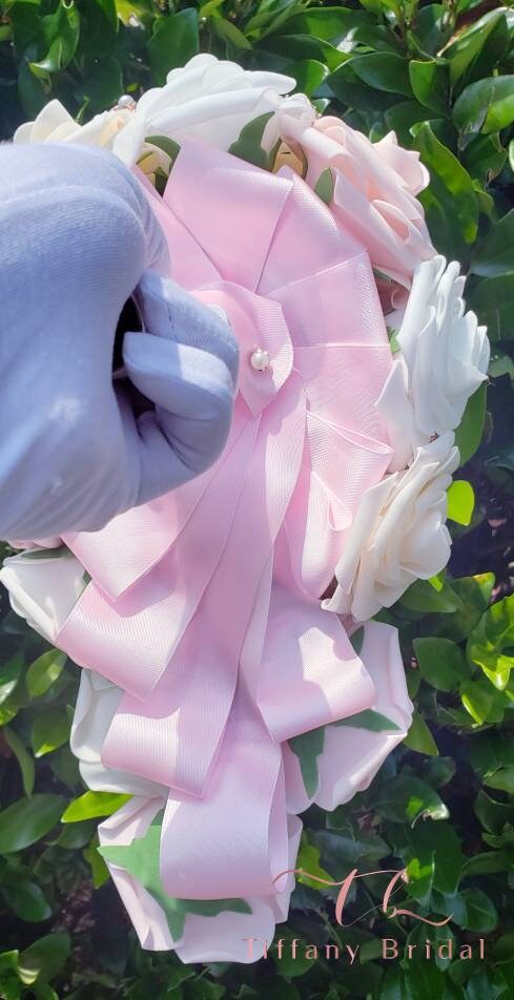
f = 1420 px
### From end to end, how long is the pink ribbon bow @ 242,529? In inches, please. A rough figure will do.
10

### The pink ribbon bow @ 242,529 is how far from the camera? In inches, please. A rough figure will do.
19

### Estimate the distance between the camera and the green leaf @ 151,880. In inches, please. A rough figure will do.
19

